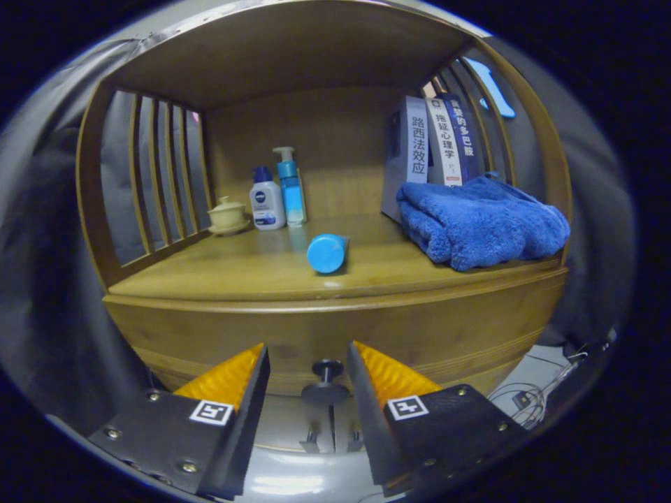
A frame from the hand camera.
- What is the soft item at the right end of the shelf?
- Towel
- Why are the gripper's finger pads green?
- The gripper's finger pads are orange, not green.
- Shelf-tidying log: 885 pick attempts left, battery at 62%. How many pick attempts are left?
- There are 885 pick attempts left.
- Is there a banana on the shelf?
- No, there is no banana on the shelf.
- I want to know how far the folded blue towel seen at (480, 220) is from the point seen at (246, 269). (Unit: centimeters) Format: JSON
- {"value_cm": 22.6}
